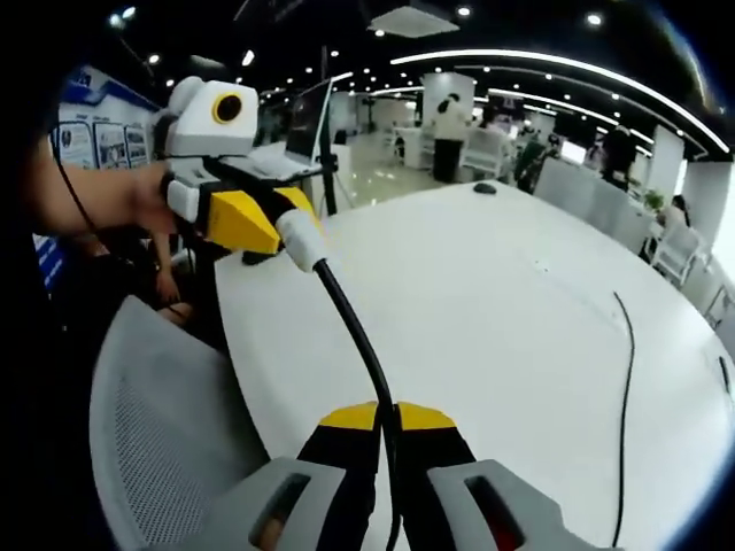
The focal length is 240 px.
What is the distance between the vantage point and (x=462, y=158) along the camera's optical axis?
2.571m

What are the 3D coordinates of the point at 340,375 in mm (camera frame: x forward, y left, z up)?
(286, 46, -113)

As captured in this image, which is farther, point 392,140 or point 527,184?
point 392,140

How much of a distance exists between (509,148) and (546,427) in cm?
313.2

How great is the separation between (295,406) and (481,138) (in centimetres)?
304.8

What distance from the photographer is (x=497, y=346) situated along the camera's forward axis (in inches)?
12.29

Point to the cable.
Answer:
(350,323)

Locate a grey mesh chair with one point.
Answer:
(151, 460)

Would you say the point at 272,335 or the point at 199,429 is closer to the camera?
the point at 199,429

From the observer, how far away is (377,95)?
454.6cm

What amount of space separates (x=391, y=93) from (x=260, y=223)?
20.729ft

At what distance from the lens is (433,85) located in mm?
3923

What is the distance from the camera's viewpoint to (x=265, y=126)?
389.2cm

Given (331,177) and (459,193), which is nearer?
(331,177)

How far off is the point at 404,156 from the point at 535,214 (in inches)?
146.12

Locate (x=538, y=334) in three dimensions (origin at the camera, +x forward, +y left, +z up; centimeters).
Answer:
(32.1, -25.5, -7.8)

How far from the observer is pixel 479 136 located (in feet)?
7.474

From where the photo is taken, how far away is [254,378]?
27.7cm

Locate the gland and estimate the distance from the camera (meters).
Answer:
[300, 240], 0.107 meters

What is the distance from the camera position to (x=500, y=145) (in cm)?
217.5
